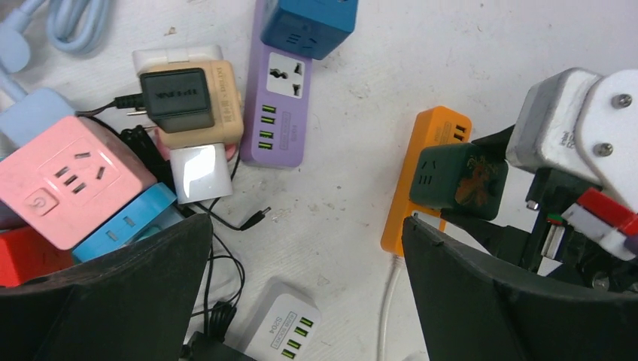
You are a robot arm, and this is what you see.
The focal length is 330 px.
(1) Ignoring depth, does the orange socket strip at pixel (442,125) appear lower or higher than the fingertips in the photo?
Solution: higher
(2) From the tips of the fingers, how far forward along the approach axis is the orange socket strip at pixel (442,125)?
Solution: approx. 175 mm
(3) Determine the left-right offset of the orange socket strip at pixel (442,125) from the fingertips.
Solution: 130 mm right
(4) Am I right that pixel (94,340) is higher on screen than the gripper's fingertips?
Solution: no
